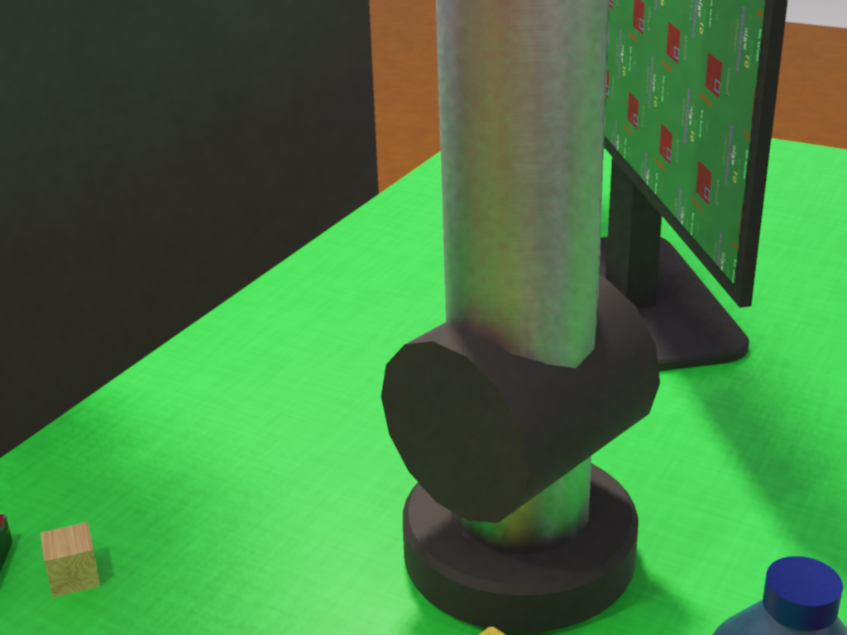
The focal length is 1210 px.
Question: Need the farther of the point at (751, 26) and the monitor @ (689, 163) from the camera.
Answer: monitor @ (689, 163)

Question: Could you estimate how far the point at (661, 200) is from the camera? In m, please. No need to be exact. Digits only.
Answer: 0.84

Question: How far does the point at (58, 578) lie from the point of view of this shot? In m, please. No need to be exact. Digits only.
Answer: 0.71

